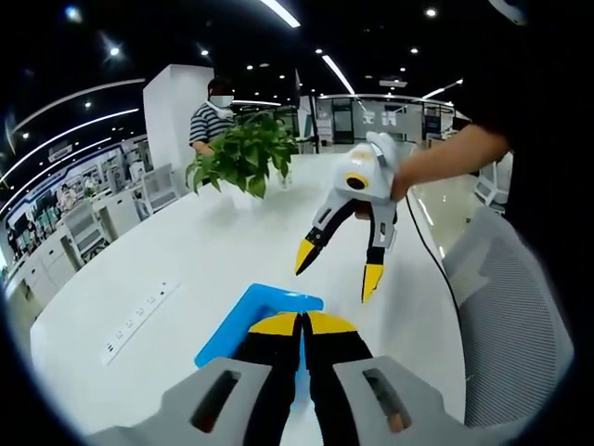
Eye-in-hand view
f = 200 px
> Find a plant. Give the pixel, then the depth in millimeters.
[246, 153], 547 mm
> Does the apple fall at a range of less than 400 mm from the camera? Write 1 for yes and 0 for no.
not found
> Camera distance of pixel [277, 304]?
around 302 mm
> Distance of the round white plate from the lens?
no round white plate in this image
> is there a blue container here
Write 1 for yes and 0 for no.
1
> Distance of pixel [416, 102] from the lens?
around 4555 mm
